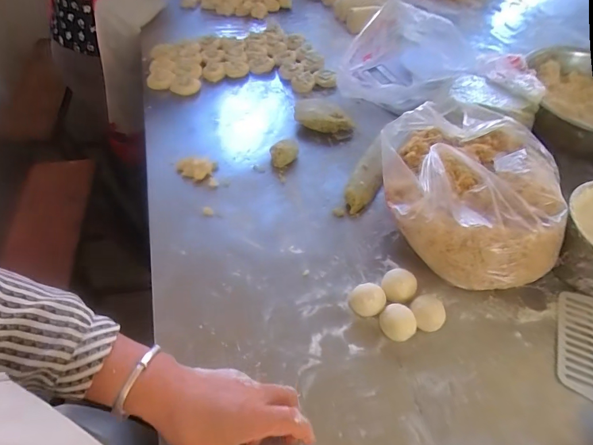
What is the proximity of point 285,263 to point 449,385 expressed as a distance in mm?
259

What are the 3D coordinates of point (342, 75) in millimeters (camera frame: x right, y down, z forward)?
(95, -306, 797)

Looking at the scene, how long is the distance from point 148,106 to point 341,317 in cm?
55.7

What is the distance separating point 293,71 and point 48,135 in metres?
0.812

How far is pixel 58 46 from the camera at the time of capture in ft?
3.156

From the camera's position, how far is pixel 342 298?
1.731 feet

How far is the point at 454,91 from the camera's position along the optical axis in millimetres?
679

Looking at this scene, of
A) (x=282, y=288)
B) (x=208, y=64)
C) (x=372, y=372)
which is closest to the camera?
(x=372, y=372)

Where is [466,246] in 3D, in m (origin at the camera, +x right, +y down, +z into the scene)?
(0.217, 0.030, 0.489)

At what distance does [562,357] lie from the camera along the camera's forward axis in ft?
1.602

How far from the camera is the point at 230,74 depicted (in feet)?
2.716

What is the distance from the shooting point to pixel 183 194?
620 millimetres

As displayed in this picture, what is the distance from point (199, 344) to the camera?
47.2 cm

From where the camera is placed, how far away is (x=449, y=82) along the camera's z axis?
2.353 feet

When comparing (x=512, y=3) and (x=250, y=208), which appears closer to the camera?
(x=250, y=208)

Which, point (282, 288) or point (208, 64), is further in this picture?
point (208, 64)

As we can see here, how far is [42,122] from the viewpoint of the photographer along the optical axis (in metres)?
1.131

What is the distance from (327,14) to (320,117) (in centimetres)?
45.2

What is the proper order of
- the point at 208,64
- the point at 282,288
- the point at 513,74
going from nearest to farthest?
the point at 282,288, the point at 513,74, the point at 208,64

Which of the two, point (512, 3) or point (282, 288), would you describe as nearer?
point (282, 288)

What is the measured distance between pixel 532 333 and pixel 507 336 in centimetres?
3.5

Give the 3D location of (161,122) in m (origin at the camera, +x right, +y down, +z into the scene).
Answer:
(-0.251, -0.187, 0.715)

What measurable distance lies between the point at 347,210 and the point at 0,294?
17.70 inches
